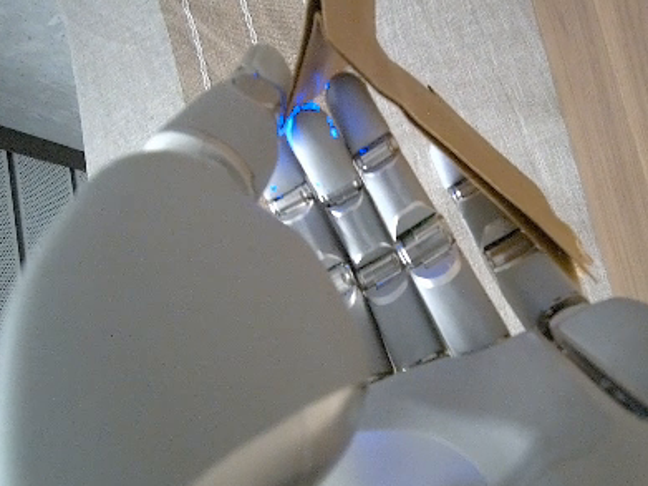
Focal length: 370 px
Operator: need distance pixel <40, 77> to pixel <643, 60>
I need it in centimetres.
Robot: My estimate is 149.2 centimetres.
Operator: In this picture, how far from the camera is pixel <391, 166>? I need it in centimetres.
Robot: Around 11.2 centimetres.
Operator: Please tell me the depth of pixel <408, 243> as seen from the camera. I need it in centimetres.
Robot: The depth is 10.8 centimetres.
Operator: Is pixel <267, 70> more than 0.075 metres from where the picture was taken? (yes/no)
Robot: Yes
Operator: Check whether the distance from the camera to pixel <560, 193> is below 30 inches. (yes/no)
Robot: Yes
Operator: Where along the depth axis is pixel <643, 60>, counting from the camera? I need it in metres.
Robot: It's roughly 0.256 metres from the lens.
